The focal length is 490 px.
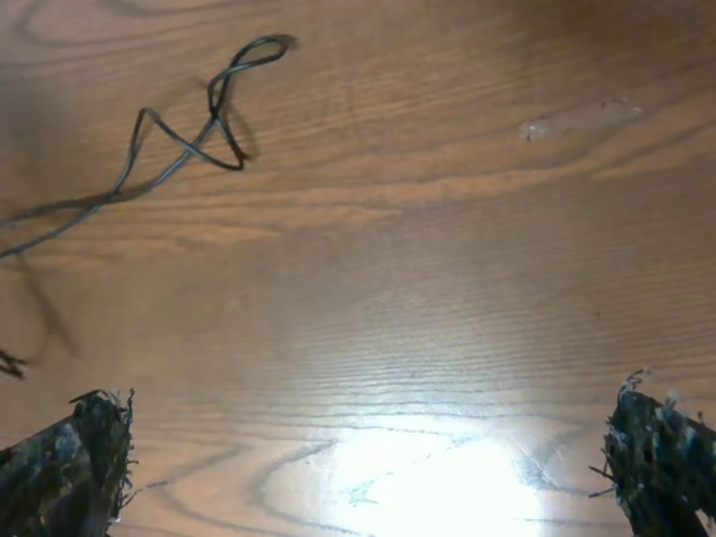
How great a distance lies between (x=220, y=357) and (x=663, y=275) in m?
0.359

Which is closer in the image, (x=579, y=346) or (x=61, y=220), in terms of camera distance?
(x=579, y=346)

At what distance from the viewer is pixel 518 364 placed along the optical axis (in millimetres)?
367

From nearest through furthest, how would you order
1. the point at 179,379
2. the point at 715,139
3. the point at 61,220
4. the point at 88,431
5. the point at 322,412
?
the point at 88,431 → the point at 715,139 → the point at 322,412 → the point at 179,379 → the point at 61,220

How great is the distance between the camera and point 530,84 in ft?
1.184

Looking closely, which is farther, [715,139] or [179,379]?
[179,379]

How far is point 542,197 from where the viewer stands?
0.360m

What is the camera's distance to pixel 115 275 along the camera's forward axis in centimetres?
46.0

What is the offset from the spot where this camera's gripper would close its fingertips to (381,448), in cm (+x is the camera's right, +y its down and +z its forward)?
(1.9, 11.3, 30.1)

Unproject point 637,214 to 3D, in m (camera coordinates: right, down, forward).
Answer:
(0.199, -0.039, 0.344)

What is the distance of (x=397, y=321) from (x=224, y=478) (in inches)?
8.48

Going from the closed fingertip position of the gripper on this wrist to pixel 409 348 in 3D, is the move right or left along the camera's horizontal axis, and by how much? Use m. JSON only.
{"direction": "right", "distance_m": 0.042}

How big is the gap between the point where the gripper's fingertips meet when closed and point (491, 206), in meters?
0.305

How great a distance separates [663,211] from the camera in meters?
0.339

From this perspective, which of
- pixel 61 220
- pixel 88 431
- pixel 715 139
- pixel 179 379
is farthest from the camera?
pixel 61 220

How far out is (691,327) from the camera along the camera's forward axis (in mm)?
336

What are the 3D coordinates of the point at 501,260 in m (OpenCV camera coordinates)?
(0.109, -0.006, 0.369)

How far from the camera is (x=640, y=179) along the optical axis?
343mm

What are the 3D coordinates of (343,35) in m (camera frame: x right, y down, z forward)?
(-0.012, -0.193, 0.398)

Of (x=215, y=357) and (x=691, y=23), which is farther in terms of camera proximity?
(x=215, y=357)

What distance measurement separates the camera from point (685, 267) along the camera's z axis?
1.105ft

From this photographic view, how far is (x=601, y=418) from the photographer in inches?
13.88

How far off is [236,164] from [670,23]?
0.347 m

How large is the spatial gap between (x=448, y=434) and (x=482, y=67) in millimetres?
286

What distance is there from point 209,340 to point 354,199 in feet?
0.598

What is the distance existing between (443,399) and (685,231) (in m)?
0.211

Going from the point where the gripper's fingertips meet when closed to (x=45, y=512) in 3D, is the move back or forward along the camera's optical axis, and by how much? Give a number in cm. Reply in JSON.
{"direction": "back", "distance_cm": 2.0}
